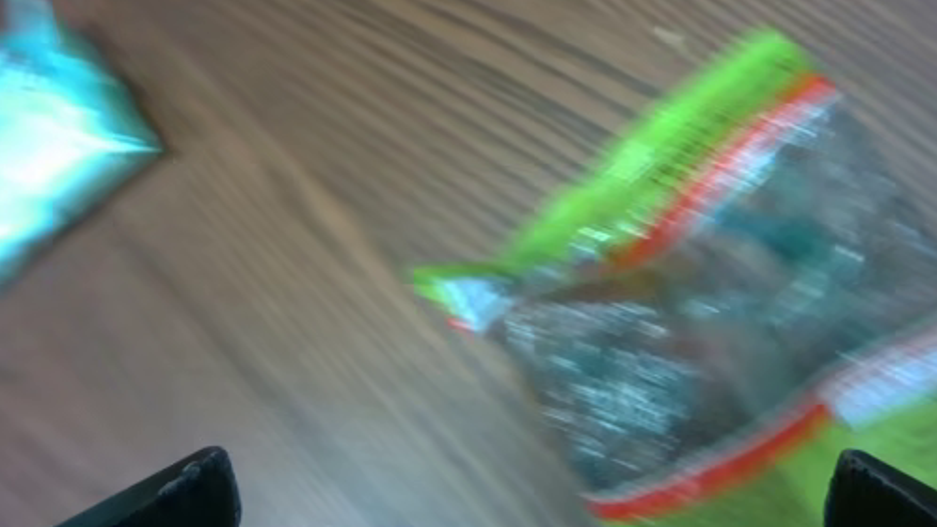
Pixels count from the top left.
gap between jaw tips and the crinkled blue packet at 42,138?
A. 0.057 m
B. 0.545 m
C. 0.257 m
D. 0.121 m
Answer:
C.
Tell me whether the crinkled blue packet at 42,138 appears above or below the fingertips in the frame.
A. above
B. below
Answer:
A.
